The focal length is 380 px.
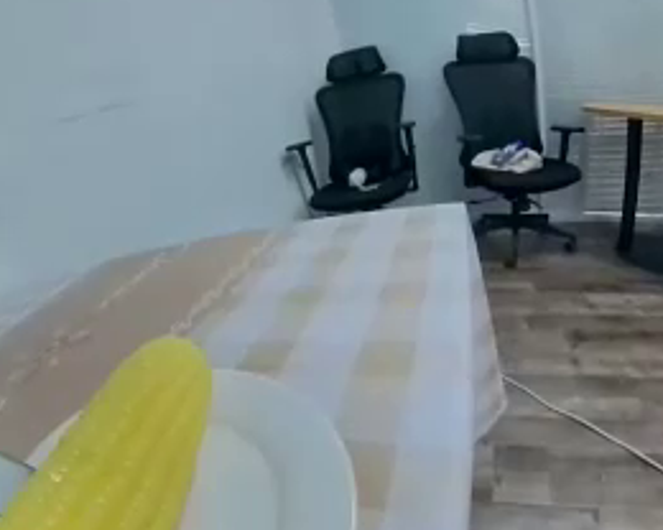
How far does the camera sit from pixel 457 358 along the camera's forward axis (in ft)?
0.604

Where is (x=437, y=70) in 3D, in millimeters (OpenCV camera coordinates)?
(628, -1188, 2302)

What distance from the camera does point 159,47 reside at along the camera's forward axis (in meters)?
1.299

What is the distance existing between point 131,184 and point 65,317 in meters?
0.863

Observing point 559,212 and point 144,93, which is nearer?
point 144,93

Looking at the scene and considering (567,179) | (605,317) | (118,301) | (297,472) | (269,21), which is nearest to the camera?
(297,472)

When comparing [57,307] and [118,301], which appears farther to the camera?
[57,307]

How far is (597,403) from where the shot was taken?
101.6 cm

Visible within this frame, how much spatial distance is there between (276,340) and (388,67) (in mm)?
2515

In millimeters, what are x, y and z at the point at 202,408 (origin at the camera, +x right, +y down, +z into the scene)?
(-61, 66, 166)

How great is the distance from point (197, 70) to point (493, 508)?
1809 mm

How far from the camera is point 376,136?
90.98 inches

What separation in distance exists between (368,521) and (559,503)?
3.196ft

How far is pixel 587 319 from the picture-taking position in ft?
4.639

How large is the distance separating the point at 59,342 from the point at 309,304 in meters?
0.265

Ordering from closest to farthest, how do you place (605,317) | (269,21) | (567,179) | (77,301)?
1. (77,301)
2. (605,317)
3. (567,179)
4. (269,21)

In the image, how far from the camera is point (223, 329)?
264 mm

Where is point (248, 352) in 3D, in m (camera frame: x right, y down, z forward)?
(-0.051, 0.053, 0.228)

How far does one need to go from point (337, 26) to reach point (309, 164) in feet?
3.091

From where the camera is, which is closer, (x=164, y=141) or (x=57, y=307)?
(x=57, y=307)

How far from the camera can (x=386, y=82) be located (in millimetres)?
2237

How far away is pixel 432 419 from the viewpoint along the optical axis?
14.9 cm

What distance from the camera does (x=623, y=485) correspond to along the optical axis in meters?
0.747
